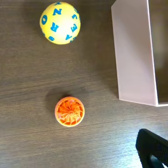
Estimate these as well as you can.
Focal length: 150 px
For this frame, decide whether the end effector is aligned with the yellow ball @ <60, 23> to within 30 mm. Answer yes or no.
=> No.
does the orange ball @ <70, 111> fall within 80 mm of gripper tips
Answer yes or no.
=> No.
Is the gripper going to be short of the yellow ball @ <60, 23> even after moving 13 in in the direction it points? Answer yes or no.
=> No.
